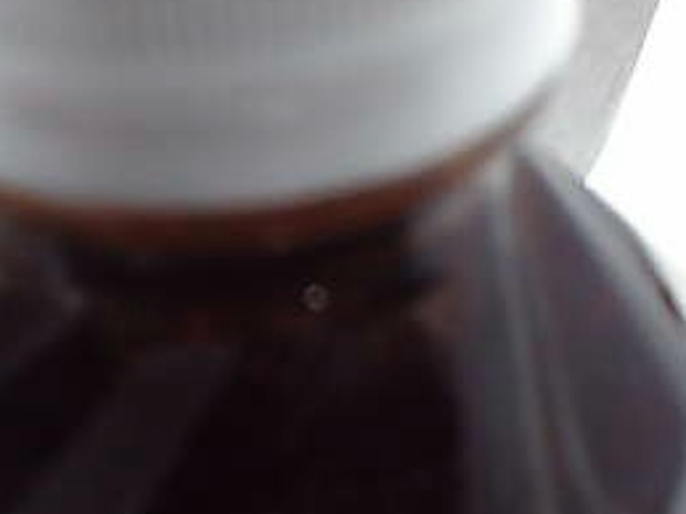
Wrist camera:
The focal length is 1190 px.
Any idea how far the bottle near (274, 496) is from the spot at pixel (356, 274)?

Approx. 3.8 in.

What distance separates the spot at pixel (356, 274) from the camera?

Approx. 10.6 in.

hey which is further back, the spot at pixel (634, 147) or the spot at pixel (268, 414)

The spot at pixel (634, 147).

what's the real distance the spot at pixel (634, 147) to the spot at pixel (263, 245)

Approx. 21.0 in.

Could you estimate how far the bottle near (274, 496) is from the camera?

Approx. 7.1 in.

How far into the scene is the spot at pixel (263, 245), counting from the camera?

Approx. 10.7 in.

